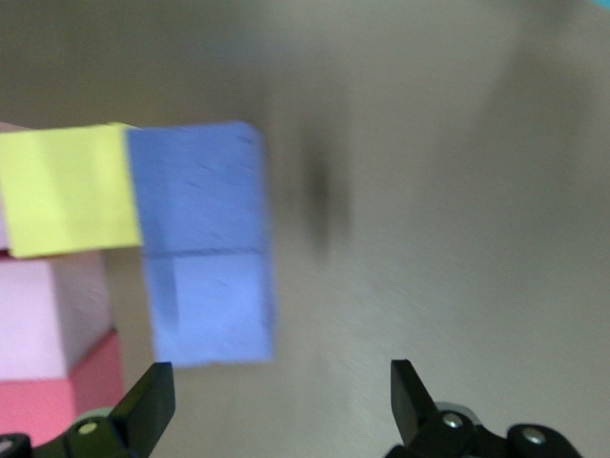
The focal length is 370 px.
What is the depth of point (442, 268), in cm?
24.7
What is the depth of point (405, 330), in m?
0.253
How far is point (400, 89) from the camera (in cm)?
23.0
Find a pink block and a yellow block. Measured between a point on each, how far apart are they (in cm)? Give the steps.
Pink block: pixel (53, 298), depth ≈ 18.3 cm
Yellow block: pixel (64, 176), depth ≈ 17.2 cm
Gap in the image plane ≈ 6.0 cm
Depth gap = 18.3 − 17.2 = 1.1 cm
Total distance = √(gap in the image plane² + depth gap²) = √(6.0² + 1.1²) = 6.1 cm
